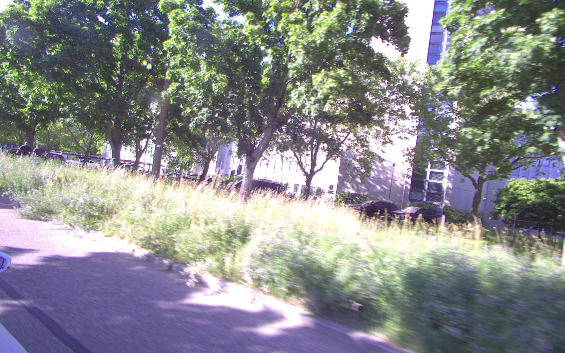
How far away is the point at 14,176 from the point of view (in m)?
9.40

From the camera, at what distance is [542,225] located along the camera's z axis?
24.1 m

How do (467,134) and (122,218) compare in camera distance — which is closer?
(122,218)

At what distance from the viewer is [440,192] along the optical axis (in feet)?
99.9

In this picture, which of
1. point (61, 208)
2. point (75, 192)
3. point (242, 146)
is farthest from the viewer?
point (242, 146)

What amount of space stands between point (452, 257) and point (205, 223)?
3.98 metres

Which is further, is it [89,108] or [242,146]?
[89,108]

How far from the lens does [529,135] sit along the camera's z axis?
9633mm

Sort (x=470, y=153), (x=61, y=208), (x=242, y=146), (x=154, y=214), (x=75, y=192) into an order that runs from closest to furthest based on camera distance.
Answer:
(x=154, y=214) < (x=61, y=208) < (x=75, y=192) < (x=470, y=153) < (x=242, y=146)

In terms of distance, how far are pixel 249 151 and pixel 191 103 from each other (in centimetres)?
358

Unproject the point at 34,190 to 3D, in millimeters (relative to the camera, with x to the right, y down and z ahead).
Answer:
(-6849, 157, 7992)

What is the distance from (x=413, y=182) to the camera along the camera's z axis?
103 ft

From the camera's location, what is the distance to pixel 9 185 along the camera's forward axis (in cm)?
887

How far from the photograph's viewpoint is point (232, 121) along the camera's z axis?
43.2ft

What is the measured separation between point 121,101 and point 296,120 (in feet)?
35.9

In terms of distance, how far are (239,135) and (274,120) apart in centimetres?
203

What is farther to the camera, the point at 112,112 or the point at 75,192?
the point at 112,112

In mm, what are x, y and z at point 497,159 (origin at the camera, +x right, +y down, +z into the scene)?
(8473, -958, 11503)

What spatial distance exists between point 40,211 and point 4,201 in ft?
8.84

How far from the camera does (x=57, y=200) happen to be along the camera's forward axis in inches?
250

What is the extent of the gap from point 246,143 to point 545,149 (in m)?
11.9

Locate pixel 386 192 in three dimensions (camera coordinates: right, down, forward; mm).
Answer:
(11553, 906, 32676)

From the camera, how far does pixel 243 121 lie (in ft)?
44.7
